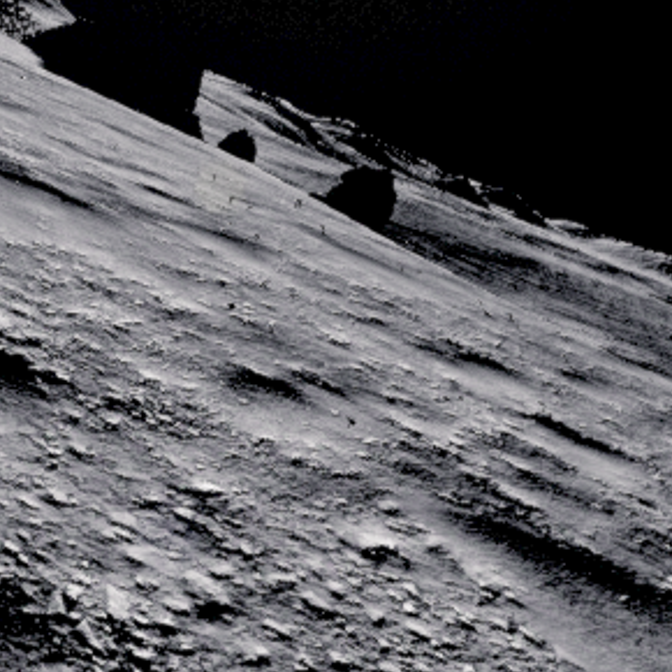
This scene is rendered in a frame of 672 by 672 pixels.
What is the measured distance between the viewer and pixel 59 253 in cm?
372

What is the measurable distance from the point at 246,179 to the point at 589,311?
55934mm

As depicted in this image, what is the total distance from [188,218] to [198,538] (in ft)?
15.0

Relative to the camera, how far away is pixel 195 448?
2418 millimetres

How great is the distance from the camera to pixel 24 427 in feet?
6.73

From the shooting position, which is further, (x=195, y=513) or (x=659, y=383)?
(x=659, y=383)

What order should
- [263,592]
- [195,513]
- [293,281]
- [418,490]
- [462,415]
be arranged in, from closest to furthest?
[263,592] < [195,513] < [418,490] < [462,415] < [293,281]

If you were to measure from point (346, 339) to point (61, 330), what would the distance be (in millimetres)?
2094

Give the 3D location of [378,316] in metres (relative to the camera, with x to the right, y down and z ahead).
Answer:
(0.28, -0.14, 5.64)

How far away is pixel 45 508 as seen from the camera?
1760 mm

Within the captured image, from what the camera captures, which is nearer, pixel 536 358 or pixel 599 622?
pixel 599 622

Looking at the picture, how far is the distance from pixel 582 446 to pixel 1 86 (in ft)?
28.6

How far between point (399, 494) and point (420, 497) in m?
0.11

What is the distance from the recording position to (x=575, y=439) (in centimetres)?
472

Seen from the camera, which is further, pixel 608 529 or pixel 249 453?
pixel 608 529

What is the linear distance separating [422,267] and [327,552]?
7.60 metres

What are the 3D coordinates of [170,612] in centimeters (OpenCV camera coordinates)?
(-38, 63, 164)

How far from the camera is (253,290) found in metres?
4.74

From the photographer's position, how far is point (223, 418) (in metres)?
2.73

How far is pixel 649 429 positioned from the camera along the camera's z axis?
234 inches

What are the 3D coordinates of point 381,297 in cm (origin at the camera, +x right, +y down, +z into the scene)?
(33, -32, 642)

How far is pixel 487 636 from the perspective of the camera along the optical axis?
219 centimetres

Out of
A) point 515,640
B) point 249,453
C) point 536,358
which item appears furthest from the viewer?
point 536,358
